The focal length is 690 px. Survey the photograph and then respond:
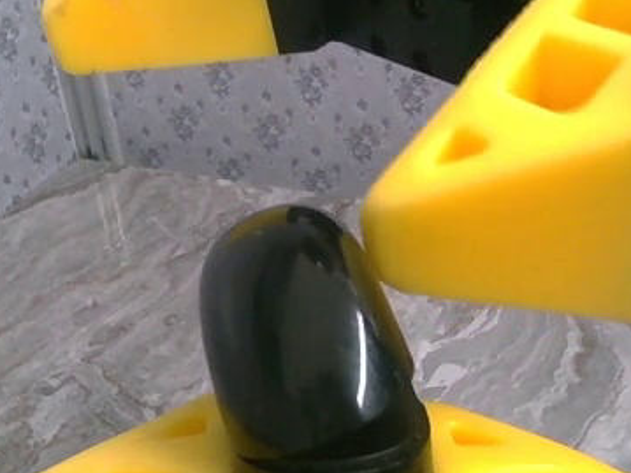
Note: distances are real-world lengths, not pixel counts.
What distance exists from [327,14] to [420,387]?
0.381 m

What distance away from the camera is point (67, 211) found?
0.756 metres

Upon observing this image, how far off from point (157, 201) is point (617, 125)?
72.4cm

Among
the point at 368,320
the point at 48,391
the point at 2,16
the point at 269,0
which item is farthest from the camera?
the point at 2,16

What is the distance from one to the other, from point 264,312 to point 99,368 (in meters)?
0.523

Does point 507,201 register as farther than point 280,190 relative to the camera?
No

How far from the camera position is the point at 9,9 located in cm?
75.0

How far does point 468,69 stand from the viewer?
164 millimetres

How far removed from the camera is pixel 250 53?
0.178m

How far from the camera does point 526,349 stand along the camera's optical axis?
0.549 metres

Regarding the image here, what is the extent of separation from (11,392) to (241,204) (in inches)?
11.90

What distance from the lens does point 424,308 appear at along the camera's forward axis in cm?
59.5

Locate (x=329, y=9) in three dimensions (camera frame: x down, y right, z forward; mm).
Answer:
(-64, 4, 191)

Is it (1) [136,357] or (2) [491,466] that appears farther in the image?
(1) [136,357]

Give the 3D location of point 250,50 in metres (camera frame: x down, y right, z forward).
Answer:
(-0.049, -0.017, 0.178)

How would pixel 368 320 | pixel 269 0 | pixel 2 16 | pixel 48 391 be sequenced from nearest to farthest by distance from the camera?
pixel 368 320, pixel 269 0, pixel 48 391, pixel 2 16

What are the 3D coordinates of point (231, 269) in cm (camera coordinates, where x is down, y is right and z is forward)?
(0.4, -0.9, 7.5)

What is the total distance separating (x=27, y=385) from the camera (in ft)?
1.785

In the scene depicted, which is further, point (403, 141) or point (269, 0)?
point (403, 141)

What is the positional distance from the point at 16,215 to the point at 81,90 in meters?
0.193

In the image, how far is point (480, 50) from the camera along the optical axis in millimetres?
161

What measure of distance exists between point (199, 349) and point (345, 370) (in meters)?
0.518

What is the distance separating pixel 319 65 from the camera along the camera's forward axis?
755mm
